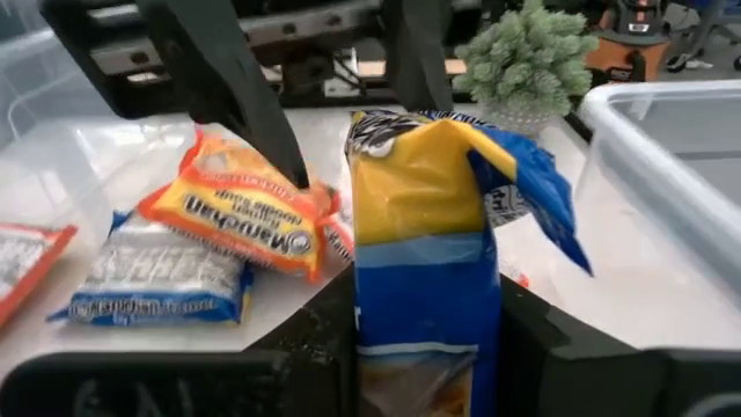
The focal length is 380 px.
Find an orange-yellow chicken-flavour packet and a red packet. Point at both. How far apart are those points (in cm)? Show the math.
Orange-yellow chicken-flavour packet: pixel (229, 202), depth ≈ 28.0 cm
Red packet: pixel (31, 244), depth ≈ 28.9 cm
Gap in the image plane ≈ 16.2 cm
Depth gap = 28.9 - 28.0 = 0.9 cm
Straight-line distance = sqrt(gap in the image plane^2 + depth gap^2) = sqrt(16.2^2 + 0.9^2) = 16.2 cm
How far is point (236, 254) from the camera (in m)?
0.28
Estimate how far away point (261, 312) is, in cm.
27.9
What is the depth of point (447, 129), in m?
0.07
